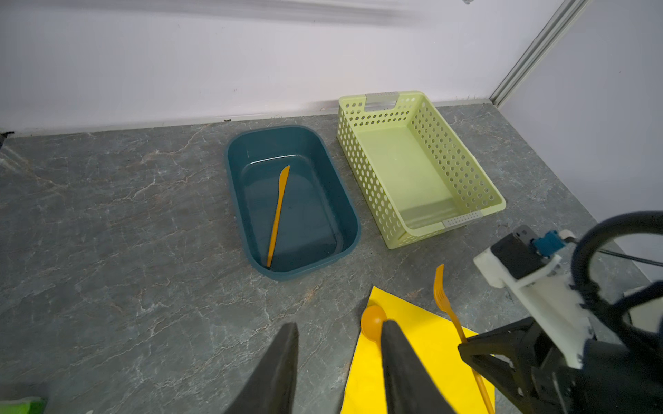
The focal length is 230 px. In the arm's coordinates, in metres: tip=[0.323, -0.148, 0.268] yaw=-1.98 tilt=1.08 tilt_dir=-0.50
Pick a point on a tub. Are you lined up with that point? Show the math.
Tub: at (354, 229)
Where the gripper would land, going straight down: (297, 365)
Gap right in the image ≈ 0.067 m
Gap up in the image ≈ 0.159 m
Image right, in the arm's axes = (cos(yaw), sin(yaw)) = (cos(-1.98), sin(-1.98)) = (-0.398, -0.917)
Image up, in the arm's axes = (-sin(yaw), cos(yaw)) = (0.917, -0.398)
Move = gap right · image right + gap up · image up = 0.067 · (-0.398, -0.917) + 0.159 · (0.917, -0.398) = (0.119, -0.125) m
New position = tip + move = (0.323, -0.148) + (0.119, -0.125) = (0.442, -0.273) m
Distance to move = √(0.119² + (-0.125)²) = 0.173 m
Lined up (within 0.02 m)? 0.173 ≥ 0.02, so no
